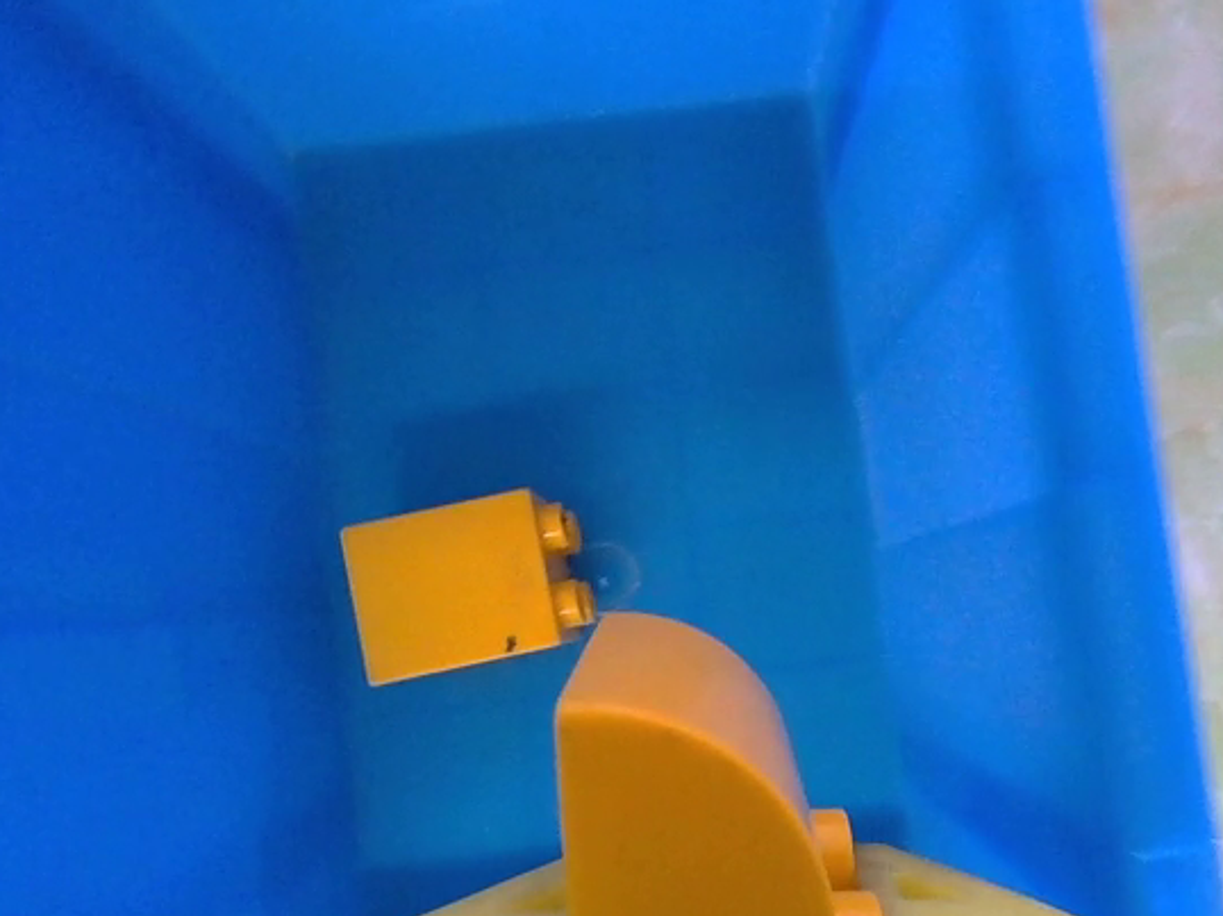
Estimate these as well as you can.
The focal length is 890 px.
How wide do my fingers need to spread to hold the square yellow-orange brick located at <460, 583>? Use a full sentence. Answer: For the square yellow-orange brick located at <460, 583>, the width is 4.3 cm.
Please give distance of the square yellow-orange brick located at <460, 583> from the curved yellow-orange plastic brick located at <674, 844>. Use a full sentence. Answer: The square yellow-orange brick located at <460, 583> and the curved yellow-orange plastic brick located at <674, 844> are 12.2 cm apart.
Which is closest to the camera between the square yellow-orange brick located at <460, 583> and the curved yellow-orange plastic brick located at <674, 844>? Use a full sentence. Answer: The nearer to the camera, of the square yellow-orange brick located at <460, 583> and the curved yellow-orange plastic brick located at <674, 844>, is the curved yellow-orange plastic brick.
